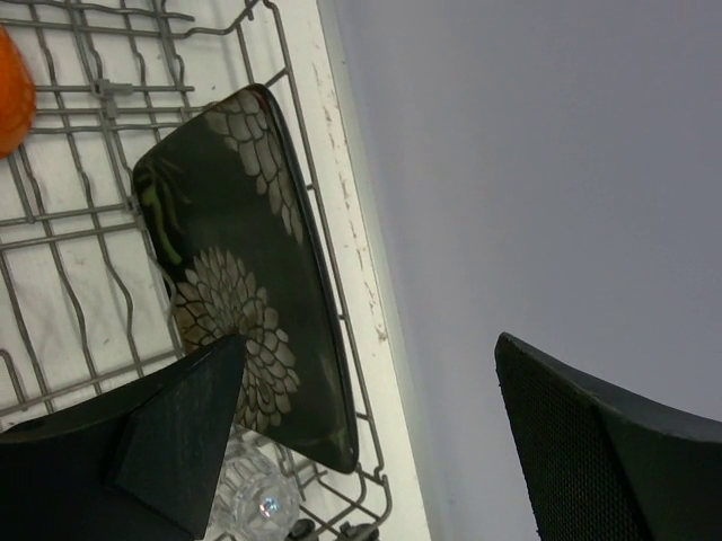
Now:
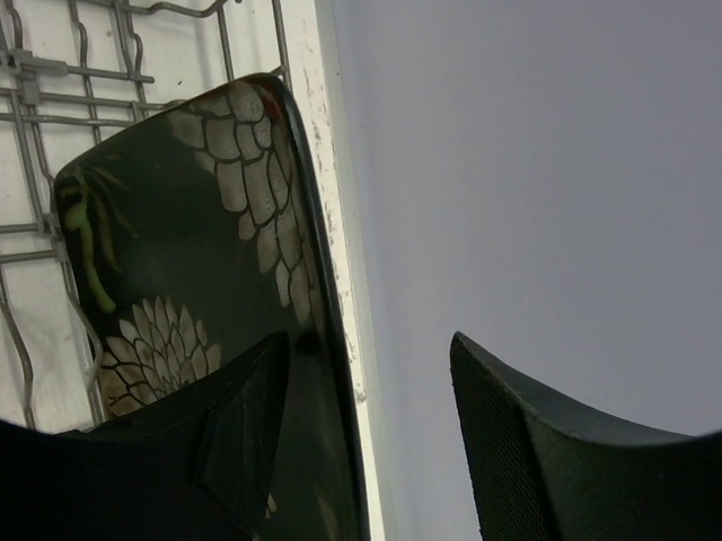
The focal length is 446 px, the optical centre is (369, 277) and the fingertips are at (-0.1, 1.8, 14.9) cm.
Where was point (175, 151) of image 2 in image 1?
[211, 139]
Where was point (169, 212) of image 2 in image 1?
[212, 183]
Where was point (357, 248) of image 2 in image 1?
[371, 212]
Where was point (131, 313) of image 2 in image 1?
[193, 263]
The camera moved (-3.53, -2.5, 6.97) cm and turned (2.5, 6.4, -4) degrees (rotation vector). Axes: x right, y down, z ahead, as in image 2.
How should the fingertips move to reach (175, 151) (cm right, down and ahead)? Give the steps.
Match in image 1: (211, 139)
Lens distortion: small
With the camera's turn undone = (211, 139) rotated by (-2.5, -6.4, 4) degrees = (165, 141)
Disparity in x = 165 - 175 = -10 px
Pixels from centre = 165 - 369 = -204 px
Depth = (focal length × move right - pixels from centre × move ahead) / disparity = (446 × (-3.53) - (-204) × 6.97) / (-10) = (-1574.38 - (-1421.88)) / (-10) = -152.5 / (-10) = 15.2 cm
Right of the camera = (x - centre x) × depth / focal length = (175 - 369) × 15.2 / 446 = -6.6 cm
Down from the camera = (y - centre y) × depth / focal length = (151 - 277) × 15.2 / 446 = -4.3 cm
Offset = (right, down, depth) - fingertips = (-6.6, -4.3, 15.2) - (-0.1, 1.8, 14.9) = (-6.5, -6.1, 0.3) cm
Would the fingertips close on that exact spot? no
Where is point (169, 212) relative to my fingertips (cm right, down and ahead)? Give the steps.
Match in image 1: (212, 183)
Lens distortion: small
With the camera's turn undone = (212, 183) rotated by (-2.5, -6.4, 4) degrees = (162, 186)
Disparity in y = 186 - 212 = -26 px
Pixels from centre = 186 - 277 = -91 px
Depth = (focal length × move down - pixels from centre × move ahead) / disparity = (446 × (-2.5) - (-91) × 6.97) / (-26) = (-1115 - (-634.27)) / (-26) = -480.73 / (-26) = 18.5 cm
Right of the camera = (x - centre x) × depth / focal length = (169 - 369) × 18.5 / 446 = -8.3 cm
Down from the camera = (y - centre y) × depth / focal length = (212 - 277) × 18.5 / 446 = -2.7 cm
Offset = (right, down, depth) - fingertips = (-8.3, -2.7, 18.5) - (-0.1, 1.8, 14.9) = (-8.2, -4.5, 3.6) cm
Would the fingertips close on that exact spot? no
